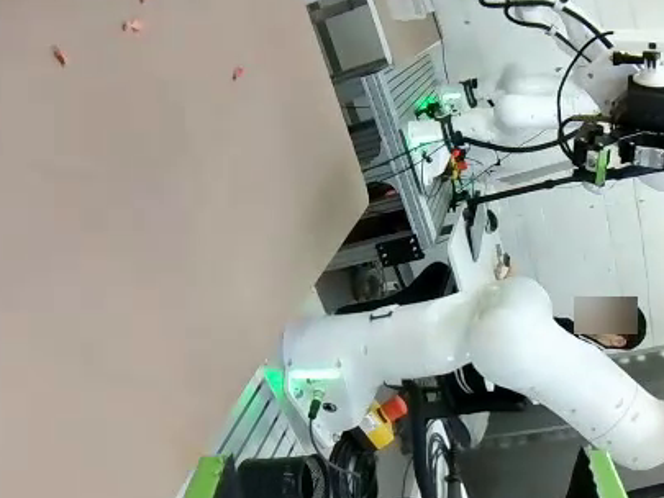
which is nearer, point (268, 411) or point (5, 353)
Point (5, 353)

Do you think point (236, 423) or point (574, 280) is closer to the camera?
Point (236, 423)

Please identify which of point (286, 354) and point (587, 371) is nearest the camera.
Point (587, 371)

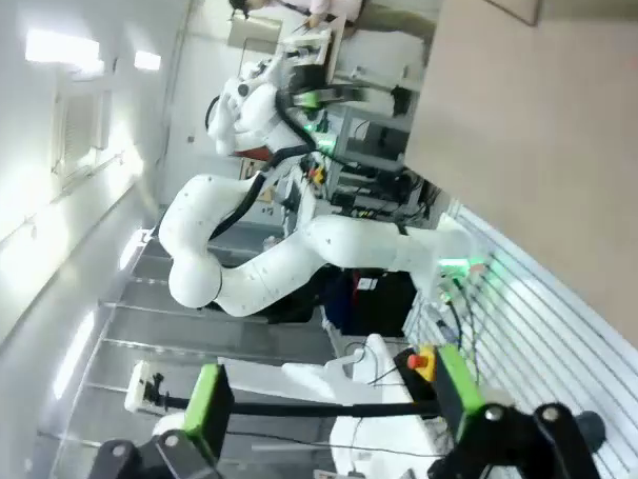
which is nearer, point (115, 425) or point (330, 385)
Point (330, 385)

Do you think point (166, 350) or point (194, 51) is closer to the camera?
Point (166, 350)

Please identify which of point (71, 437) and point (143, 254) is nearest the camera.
Point (71, 437)

